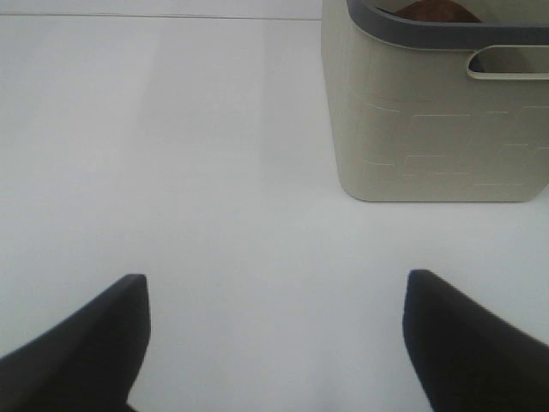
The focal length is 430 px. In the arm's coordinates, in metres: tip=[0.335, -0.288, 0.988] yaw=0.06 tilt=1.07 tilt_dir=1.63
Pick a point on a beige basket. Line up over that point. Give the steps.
Beige basket: pixel (429, 129)
Where the gripper would land: below the picture
Offset right in the picture ≈ 0.134 m
Offset up in the picture ≈ 0.215 m
Picture right, in the arm's axes = (cos(yaw), sin(yaw)) = (cos(0.06), sin(0.06)) = (0.998, 0.060)
Picture up, in the arm's axes = (-sin(yaw), cos(yaw)) = (-0.060, 0.998)
Move = offset right × picture right + offset up × picture up = 0.134 × (0.998, 0.060) + 0.215 × (-0.060, 0.998) = (0.121, 0.223) m
Goal = tip + move = (0.335, -0.288) + (0.121, 0.223) = (0.456, -0.065) m
Distance to move = √(0.121² + 0.223²) = 0.254 m
Lined up already (within 0.02 m)? 0.254 ≥ 0.02, so no
